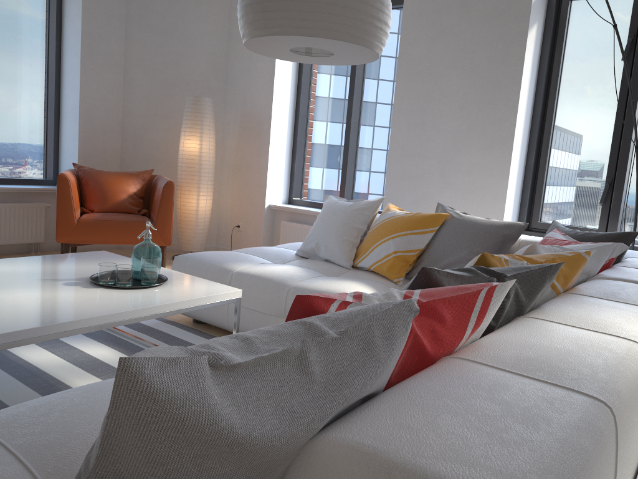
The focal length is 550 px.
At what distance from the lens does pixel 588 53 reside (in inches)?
157

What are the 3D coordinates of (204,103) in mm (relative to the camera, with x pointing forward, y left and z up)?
(5100, 1061, 1257)

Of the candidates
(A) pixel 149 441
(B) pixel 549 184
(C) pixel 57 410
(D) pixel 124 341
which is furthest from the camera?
(B) pixel 549 184

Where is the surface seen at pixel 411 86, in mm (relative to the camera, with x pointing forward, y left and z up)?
(4338, -726, 1201)

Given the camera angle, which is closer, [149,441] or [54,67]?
[149,441]

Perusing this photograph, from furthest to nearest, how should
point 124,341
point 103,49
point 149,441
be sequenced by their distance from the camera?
point 103,49
point 124,341
point 149,441

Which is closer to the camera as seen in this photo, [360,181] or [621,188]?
[621,188]

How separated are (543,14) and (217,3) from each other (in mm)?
3074

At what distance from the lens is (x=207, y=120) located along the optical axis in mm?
5133

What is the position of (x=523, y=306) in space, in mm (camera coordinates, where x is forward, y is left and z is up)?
(1355, -500, -164)

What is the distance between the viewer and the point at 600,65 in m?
3.95

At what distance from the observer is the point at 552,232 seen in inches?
104

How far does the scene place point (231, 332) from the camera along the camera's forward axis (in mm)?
3271

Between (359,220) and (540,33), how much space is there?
6.65 feet

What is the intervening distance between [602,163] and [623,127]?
0.30 m

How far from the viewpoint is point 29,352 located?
2673 millimetres

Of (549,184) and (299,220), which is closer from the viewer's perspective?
(549,184)

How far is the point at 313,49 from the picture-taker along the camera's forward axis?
246 centimetres

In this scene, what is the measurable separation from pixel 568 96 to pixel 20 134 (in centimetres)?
477

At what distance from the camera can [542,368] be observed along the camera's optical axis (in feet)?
3.01

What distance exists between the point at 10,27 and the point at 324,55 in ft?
12.9

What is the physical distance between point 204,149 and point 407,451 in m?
4.79

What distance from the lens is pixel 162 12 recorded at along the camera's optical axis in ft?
17.7
